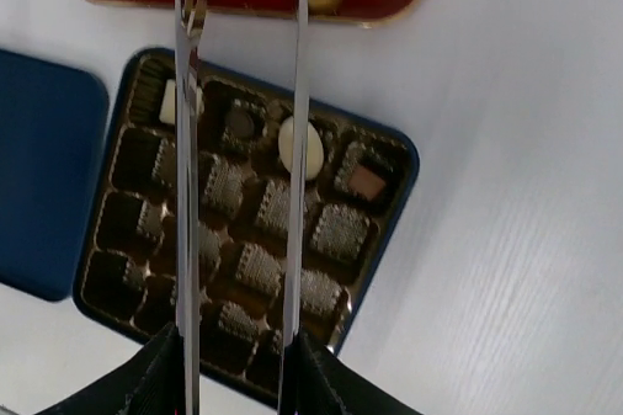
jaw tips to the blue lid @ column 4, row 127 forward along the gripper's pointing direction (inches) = 10
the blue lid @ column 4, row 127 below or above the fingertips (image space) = above
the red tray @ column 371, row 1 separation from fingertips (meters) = 0.24
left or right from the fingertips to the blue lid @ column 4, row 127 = left
